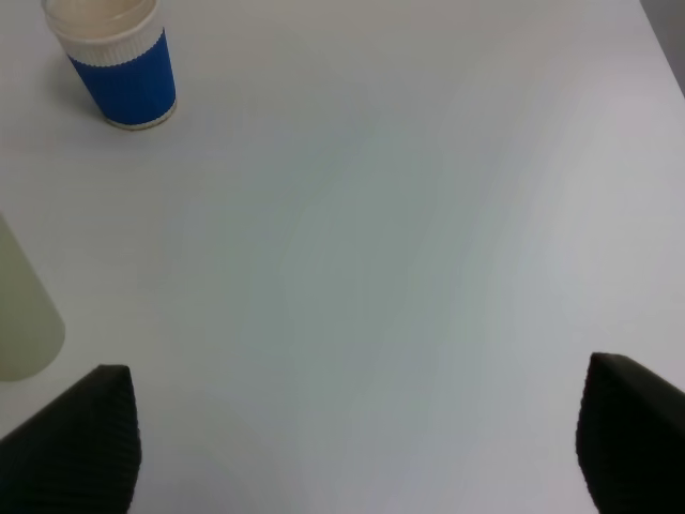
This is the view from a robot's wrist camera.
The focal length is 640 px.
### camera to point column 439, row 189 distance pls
Roughly 449 mm.

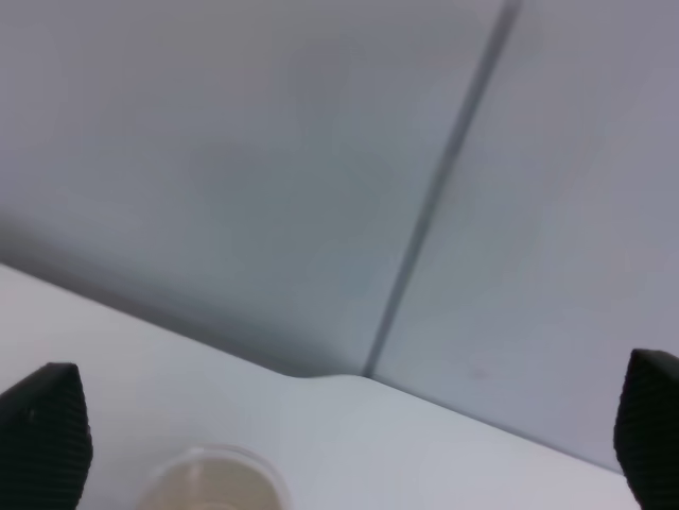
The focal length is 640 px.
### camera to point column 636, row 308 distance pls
Roughly 361 mm.

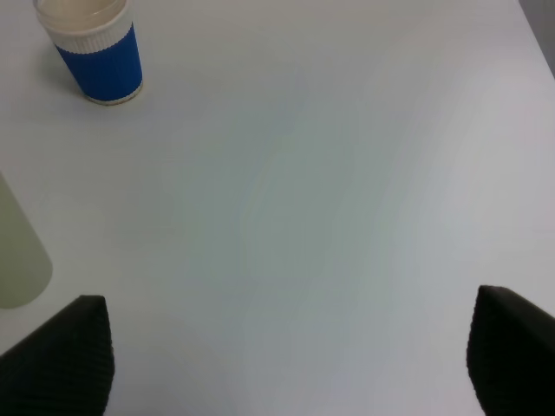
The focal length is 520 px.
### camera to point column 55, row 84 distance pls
Roughly 509 mm.

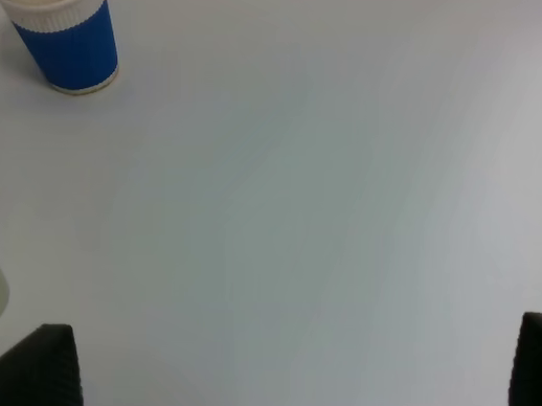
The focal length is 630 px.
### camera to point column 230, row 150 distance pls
Roughly 455 mm.

